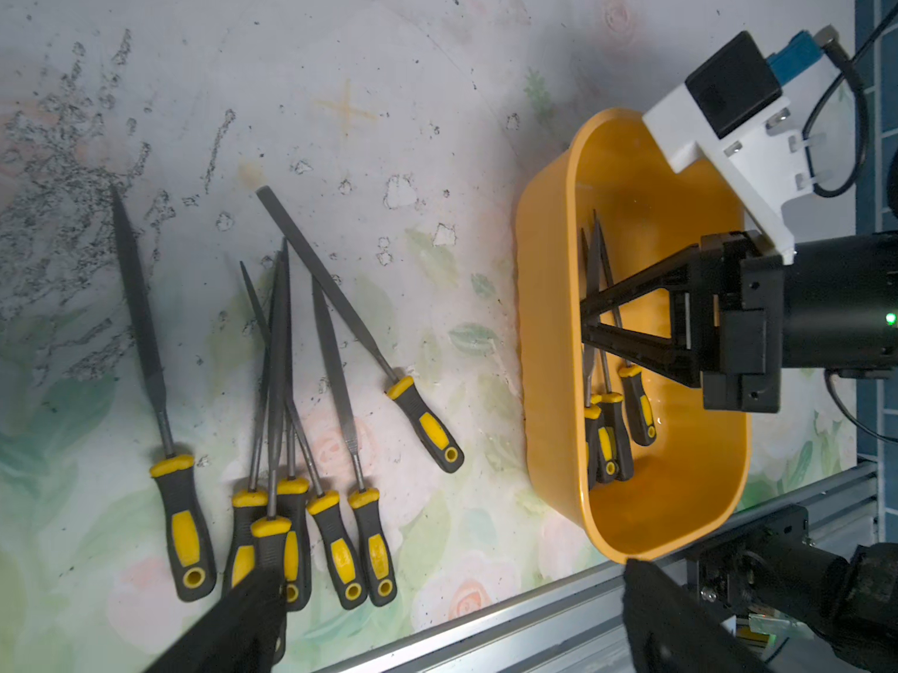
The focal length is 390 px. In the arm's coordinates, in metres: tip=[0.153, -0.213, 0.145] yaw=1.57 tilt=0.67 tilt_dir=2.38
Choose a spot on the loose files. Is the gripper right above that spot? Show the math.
Loose files: at (291, 456)
Spot straight below the gripper: (334, 437)
Error right in the picture ≈ -0.022 m
Error up in the picture ≈ -0.006 m
Picture right, in the arm's axes = (cos(yaw), sin(yaw)) = (cos(1.57), sin(1.57)) = (0.001, 1.000)
Picture up, in the arm's axes = (-sin(yaw), cos(yaw)) = (-1.000, 0.001)
Move = error right × picture right + error up × picture up = -0.022 × (0.001, 1.000) + (-0.006) × (-1.000, 0.001) = (0.006, -0.022) m
Goal = tip + move = (0.153, -0.213) + (0.006, -0.022) = (0.159, -0.235) m
Length of the move = √(0.006² + (-0.022)²) = 0.023 m
Lined up (within 0.02 m)? 0.023 ≥ 0.02, so no
